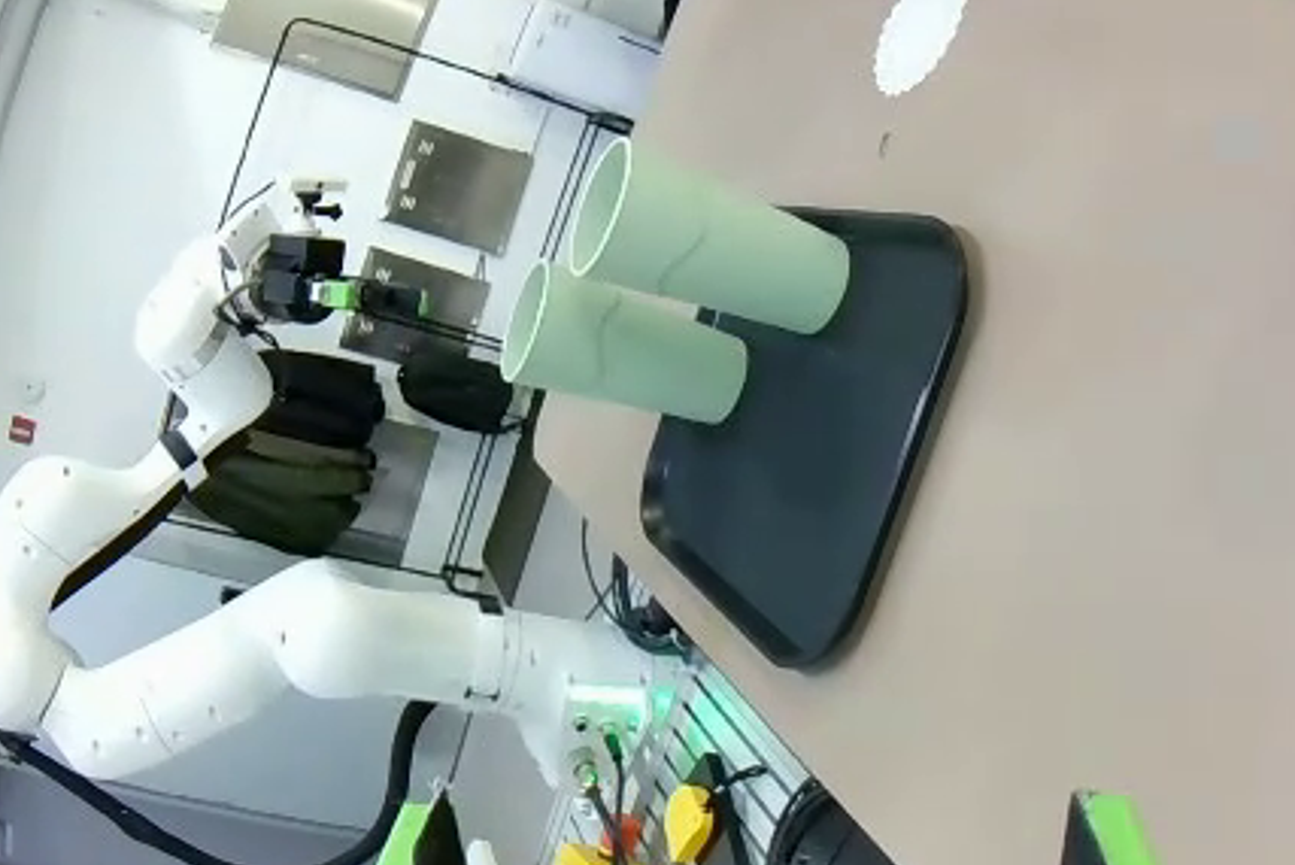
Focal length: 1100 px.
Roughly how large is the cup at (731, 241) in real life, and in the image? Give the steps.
True span: about 17.2 cm
Endpoints: (581, 202), (848, 271)
Span in the image = sqrt((848 - 581)^2 + (271 - 202)^2) = 276 px
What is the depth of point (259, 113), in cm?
370.6
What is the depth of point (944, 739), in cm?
49.5
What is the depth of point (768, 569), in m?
0.68
